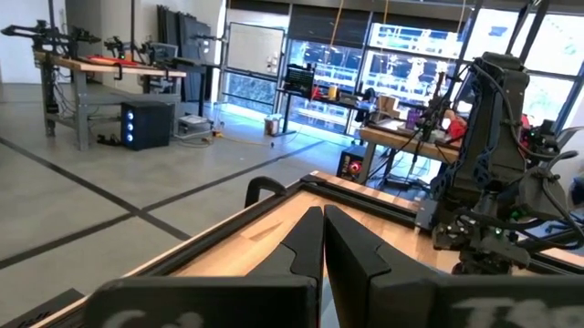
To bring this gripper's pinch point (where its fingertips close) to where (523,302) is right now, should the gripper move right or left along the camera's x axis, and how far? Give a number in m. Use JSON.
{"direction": "right", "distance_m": 0.018}

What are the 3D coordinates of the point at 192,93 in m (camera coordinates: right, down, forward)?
(-1.689, -1.220, 4.885)

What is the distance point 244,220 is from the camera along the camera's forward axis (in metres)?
0.61

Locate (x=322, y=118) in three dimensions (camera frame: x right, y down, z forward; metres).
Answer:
(0.500, -0.869, 5.354)

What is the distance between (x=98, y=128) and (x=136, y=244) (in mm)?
2348

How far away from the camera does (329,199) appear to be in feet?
2.69

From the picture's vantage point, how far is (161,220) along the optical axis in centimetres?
214.9

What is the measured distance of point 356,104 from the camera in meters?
4.66

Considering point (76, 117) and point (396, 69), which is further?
point (396, 69)

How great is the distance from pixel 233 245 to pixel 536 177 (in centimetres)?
50.5

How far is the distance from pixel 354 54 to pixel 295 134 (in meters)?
1.71

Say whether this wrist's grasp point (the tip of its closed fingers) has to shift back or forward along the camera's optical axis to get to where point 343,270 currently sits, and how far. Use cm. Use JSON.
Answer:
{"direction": "back", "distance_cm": 3.0}

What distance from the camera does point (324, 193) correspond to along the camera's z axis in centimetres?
83.3

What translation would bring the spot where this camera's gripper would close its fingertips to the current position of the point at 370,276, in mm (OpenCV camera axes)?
(5, 3, -50)

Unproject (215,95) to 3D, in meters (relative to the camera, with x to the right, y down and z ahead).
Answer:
(-1.502, -1.364, 5.606)

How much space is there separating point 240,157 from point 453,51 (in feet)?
11.56

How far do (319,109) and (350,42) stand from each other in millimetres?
1228

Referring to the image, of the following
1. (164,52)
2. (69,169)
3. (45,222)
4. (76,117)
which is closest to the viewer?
(45,222)

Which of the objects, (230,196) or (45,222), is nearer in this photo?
(45,222)

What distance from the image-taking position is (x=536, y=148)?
180.5 cm

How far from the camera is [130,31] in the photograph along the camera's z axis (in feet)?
12.39

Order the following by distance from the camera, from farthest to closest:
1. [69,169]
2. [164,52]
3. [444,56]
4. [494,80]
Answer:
[444,56] > [164,52] > [69,169] > [494,80]

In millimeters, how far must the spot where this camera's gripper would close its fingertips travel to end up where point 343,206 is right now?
699

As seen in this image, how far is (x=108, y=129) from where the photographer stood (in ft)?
11.53

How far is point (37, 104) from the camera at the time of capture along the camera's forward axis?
174.73 inches

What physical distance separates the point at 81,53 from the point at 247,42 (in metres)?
2.65

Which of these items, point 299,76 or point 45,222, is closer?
point 45,222
